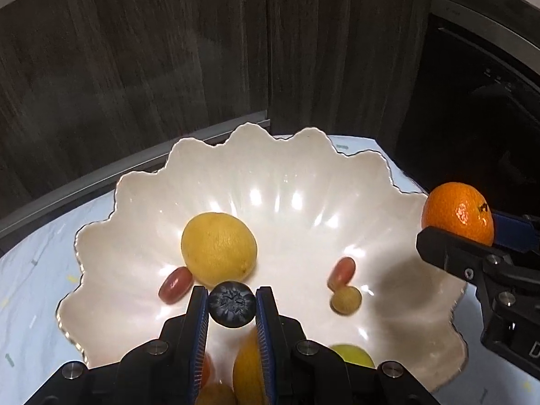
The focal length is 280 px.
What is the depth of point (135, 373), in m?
0.066
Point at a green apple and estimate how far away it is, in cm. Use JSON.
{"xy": [354, 355], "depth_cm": 14.3}
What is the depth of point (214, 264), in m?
0.193
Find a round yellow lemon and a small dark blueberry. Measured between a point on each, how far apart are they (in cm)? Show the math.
Round yellow lemon: pixel (219, 249), depth ≈ 19.3 cm
Small dark blueberry: pixel (231, 305), depth ≈ 11.5 cm
Gap in the image plane ≈ 1.8 cm
Depth gap = 19.3 − 11.5 = 7.8 cm
Distance = √(gap in the image plane² + depth gap²) = √(1.8² + 7.8²) = 8.0 cm
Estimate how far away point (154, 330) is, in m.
0.202
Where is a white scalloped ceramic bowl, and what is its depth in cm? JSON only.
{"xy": [409, 210], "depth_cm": 19.7}
